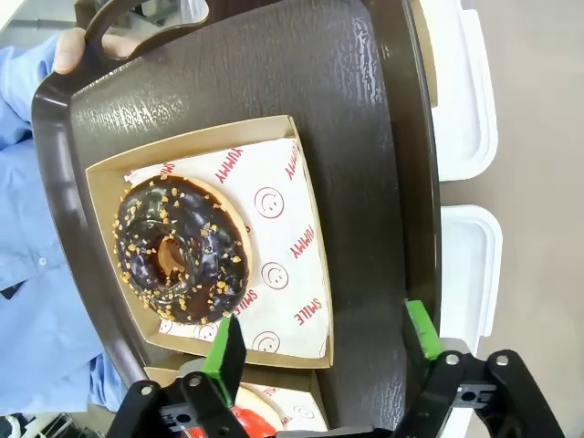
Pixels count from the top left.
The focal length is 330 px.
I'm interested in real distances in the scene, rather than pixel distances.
The Euclidean distance from the spot at pixel column 391, row 45 to the spot at pixel column 204, row 104 measures 10 cm.
When the spot at pixel column 297, row 288 and the spot at pixel column 391, row 45 are compared by distance to the camera, the closer is the spot at pixel column 391, row 45.
The spot at pixel column 109, row 54 and the spot at pixel column 111, row 169 are 8 cm apart.
In this image, the depth of the spot at pixel column 109, row 54 is roughly 17 cm.
The spot at pixel column 123, row 263 sits 17 cm from the camera.
Seen from the camera, the spot at pixel column 111, row 169 lies at a depth of 17 cm.
Seen from the camera, the spot at pixel column 204, row 104 lies at a depth of 16 cm.
The spot at pixel column 253, row 111 appears at a camera distance of 15 cm.
